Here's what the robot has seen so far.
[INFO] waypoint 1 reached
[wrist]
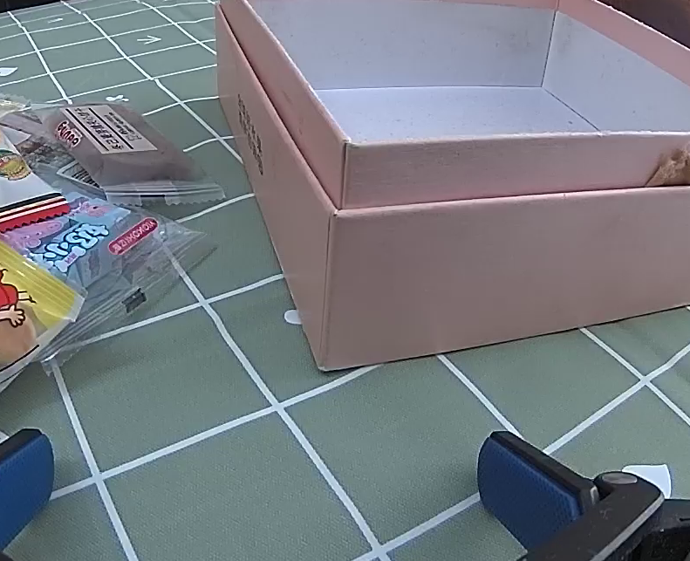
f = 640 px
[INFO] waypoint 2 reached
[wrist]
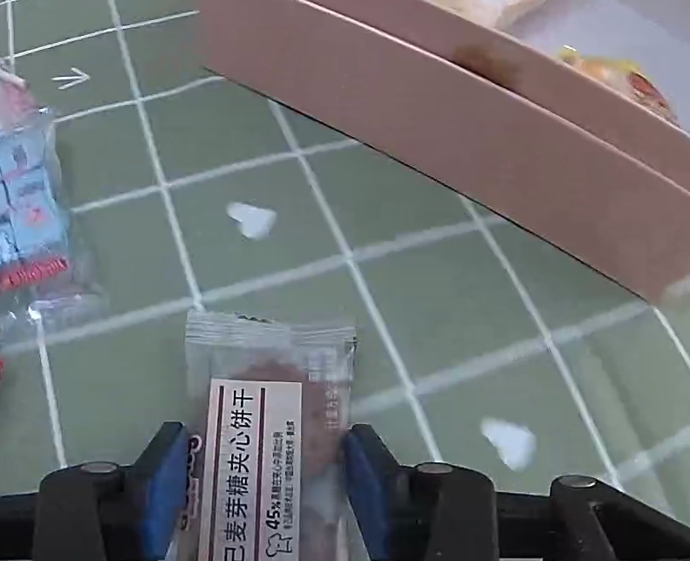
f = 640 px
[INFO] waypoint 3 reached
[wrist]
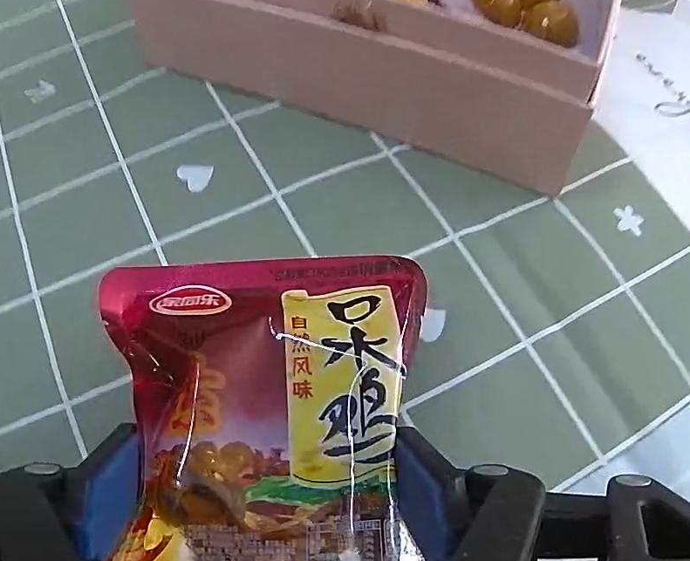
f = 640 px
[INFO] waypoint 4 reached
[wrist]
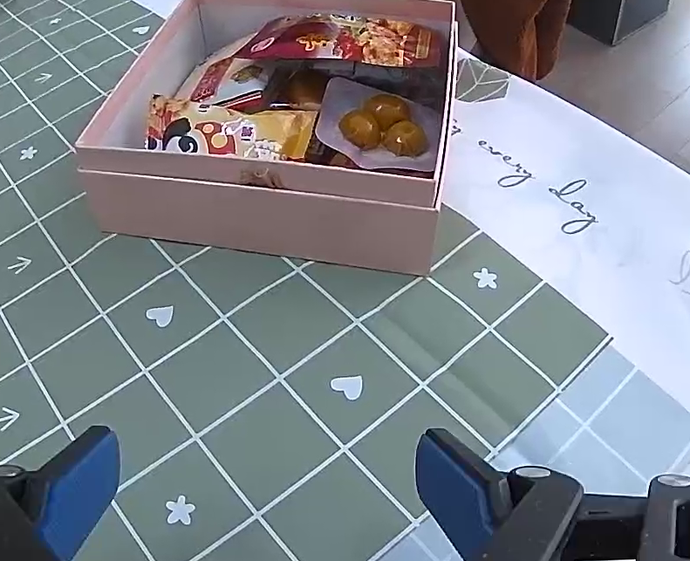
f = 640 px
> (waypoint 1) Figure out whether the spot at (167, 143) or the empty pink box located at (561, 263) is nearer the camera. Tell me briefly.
Going with the empty pink box located at (561, 263).
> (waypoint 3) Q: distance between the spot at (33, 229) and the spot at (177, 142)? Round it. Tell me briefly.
Roughly 7 cm.
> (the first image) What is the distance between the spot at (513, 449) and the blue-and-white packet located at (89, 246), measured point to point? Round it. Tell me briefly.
Straight line: 14 cm.
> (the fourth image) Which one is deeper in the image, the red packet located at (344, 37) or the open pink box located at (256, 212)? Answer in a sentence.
The red packet is further away.
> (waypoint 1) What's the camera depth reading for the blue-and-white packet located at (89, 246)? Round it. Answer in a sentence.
That's 19 cm.
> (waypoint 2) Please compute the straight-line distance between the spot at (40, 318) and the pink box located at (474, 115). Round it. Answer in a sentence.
My estimate is 15 cm.
